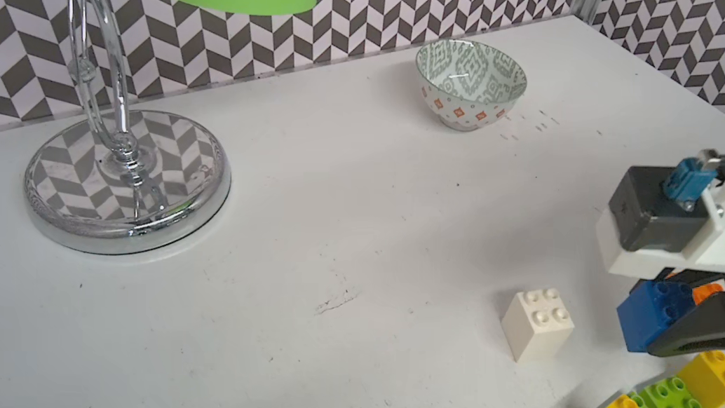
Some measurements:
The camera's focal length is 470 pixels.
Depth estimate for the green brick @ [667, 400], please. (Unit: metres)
Roughly 0.312 metres from the viewpoint.
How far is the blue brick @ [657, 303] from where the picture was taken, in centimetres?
I'd say 30.1 centimetres.
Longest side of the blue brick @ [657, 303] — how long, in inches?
It comes to about 1.9 inches.
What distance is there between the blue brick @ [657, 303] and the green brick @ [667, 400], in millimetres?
They're about 64 millimetres apart.
